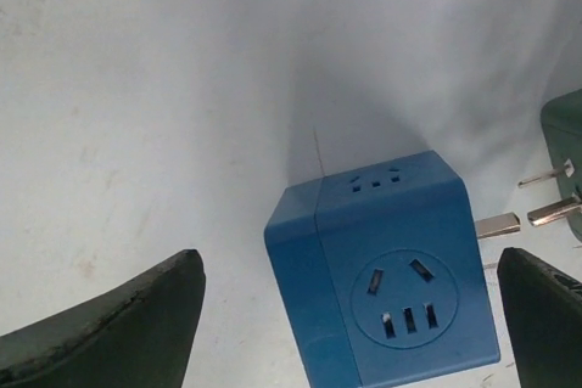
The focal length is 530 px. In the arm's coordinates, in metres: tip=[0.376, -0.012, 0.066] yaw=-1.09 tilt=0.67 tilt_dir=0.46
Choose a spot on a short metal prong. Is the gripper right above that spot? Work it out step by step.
Short metal prong: pixel (501, 225)
Where the gripper would land: (350, 261)
Offset right in the picture ~ 0.059 m
Offset up in the picture ~ -0.005 m (as if seen from straight overhead; perspective puts the point's pixel above the landing spot)
Picture right, in the arm's axes = (cos(yaw), sin(yaw)) = (cos(-1.09), sin(-1.09)) = (0.462, -0.887)
Picture up, in the arm's axes = (-sin(yaw), cos(yaw)) = (0.887, 0.462)
Move = offset right * picture right + offset up * picture up = 0.059 * (0.462, -0.887) + (-0.005) * (0.887, 0.462) = (0.023, -0.055) m
New position = tip + move = (0.376, -0.012) + (0.023, -0.055) = (0.399, -0.067) m
Distance to move = sqrt(0.023**2 + (-0.055)**2) = 0.060 m
Lined up (within 0.02 m)? 0.060 >= 0.02, so no
